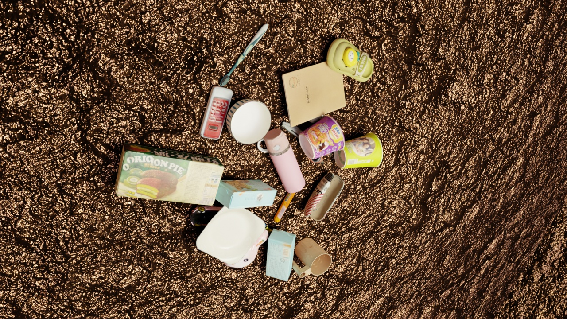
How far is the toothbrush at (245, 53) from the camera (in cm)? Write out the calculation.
Edge pixels: (267, 23), (220, 85)
True size across the line of sight ≈ 19.2 cm
Size in pixels = √((267 − 220)² + (85 − 23)²) = 78 px
Focal length ≈ 410 px
Distance from the camera = focal length × true size ÷ size in pixels = 410 × 19.2 ÷ 78 = 100.9 cm
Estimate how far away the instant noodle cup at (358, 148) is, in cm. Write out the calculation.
Edge pixels: (333, 152), (382, 152)
True size across the line of sight ≈ 15.4 cm
Size in pixels = 382 − 333 = 49 px
Distance from the camera = focal length × true size ÷ size in pixels = 410 × 15.4 ÷ 49 = 128.9 cm
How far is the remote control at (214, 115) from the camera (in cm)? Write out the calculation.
Edge pixels: (223, 86), (208, 138)
True size across the line of sight ≈ 13.6 cm
Size in pixels = √((223 − 208)² + (138 − 86)²) = 54 px
Distance from the camera = focal length × true size ÷ size in pixels = 410 × 13.6 ÷ 54 = 103.3 cm
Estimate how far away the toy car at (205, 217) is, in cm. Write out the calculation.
Edge pixels: (191, 223), (222, 207)
True size across the line of sight ≈ 9.8 cm
Size in pixels = √((222 − 191)² + (223 − 207)²) = 35 px
Distance from the camera = focal length × true size ÷ size in pixels = 410 × 9.8 ÷ 35 = 114.8 cm
